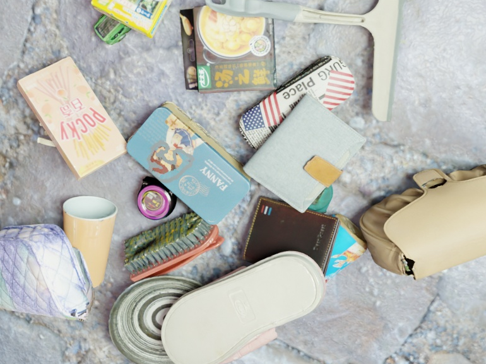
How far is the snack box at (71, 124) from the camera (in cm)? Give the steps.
Endpoints: (42, 68), (103, 165)
True size: about 15.8 cm
Size in pixels = sqrt((103 - 42)^2 + (165 - 68)^2) = 115 px
Focal length: about 580 px
Distance = focal length * true size / size in pixels = 580 * 15.8 / 115 = 79.7 cm
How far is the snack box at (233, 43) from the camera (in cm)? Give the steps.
Endpoints: (182, 49), (275, 49)
True size: about 12.2 cm
Size in pixels = 275 - 182 = 93 px
Distance = focal length * true size / size in pixels = 580 * 12.2 / 93 = 76.1 cm
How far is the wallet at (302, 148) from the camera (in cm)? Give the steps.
Endpoints: (336, 116), (273, 193)
True size: about 12.9 cm
Size in pixels = sqrt((336 - 273)^2 + (193 - 116)^2) = 99 px
Distance = focal length * true size / size in pixels = 580 * 12.9 / 99 = 75.6 cm
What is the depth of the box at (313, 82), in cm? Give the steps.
Endpoints: (244, 138), (348, 69)
True size: about 16.7 cm
Size in pixels = sqrt((348 - 244)^2 + (138 - 69)^2) = 125 px
Distance = focal length * true size / size in pixels = 580 * 16.7 / 125 = 77.5 cm
